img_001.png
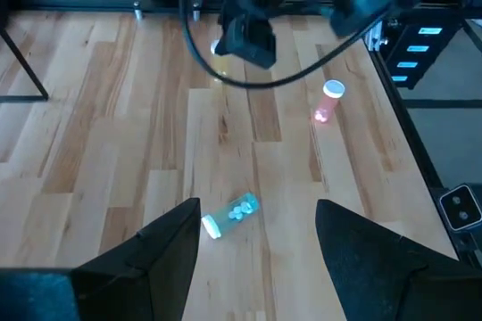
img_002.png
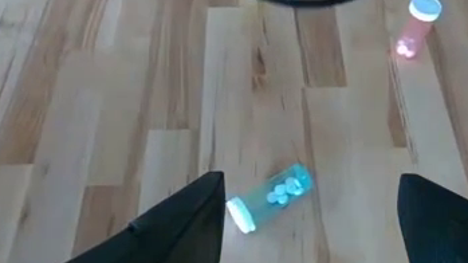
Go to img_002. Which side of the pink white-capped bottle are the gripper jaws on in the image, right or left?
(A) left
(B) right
(A) left
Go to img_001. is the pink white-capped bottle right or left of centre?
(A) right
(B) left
(A) right
